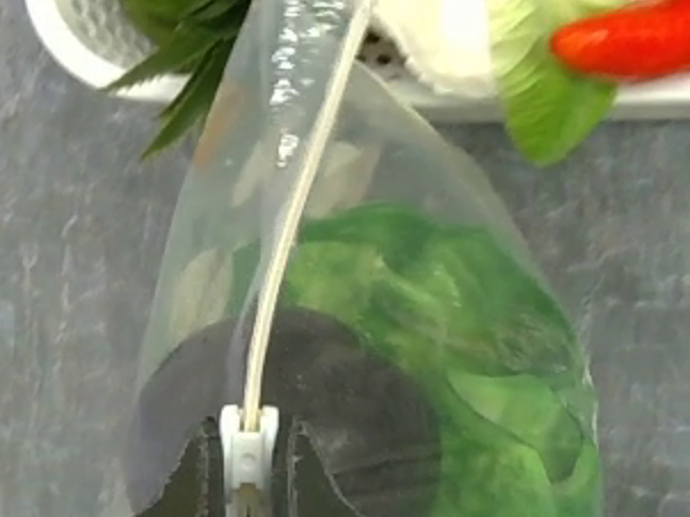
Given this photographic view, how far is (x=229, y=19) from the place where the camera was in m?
0.312

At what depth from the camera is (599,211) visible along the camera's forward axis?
1.274 ft

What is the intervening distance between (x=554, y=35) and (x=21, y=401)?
1.008 ft

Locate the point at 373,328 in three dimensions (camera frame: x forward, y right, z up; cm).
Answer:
(18.6, 0.6, -1.5)

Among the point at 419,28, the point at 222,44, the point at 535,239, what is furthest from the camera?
the point at 535,239

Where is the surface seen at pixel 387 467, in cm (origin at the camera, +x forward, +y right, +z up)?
(17.3, 0.8, -4.1)

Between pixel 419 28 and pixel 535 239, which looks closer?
pixel 419 28

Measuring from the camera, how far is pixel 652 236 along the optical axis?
0.382 meters

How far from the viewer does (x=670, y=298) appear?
37.5cm

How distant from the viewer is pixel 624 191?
0.388 m

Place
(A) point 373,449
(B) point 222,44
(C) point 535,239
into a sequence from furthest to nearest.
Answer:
(C) point 535,239 > (B) point 222,44 > (A) point 373,449

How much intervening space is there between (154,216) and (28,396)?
109mm

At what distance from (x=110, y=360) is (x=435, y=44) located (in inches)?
9.06

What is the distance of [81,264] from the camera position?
1.437 ft

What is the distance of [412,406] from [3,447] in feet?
1.028

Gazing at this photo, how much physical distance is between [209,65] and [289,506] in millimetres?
236

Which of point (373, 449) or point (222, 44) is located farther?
point (222, 44)

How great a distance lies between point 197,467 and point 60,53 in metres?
0.284

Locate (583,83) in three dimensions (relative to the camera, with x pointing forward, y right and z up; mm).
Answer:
(287, 72, 53)

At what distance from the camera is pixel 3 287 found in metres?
0.446

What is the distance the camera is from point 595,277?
38.3 centimetres

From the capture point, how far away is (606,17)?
0.859 feet

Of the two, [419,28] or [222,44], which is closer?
[419,28]
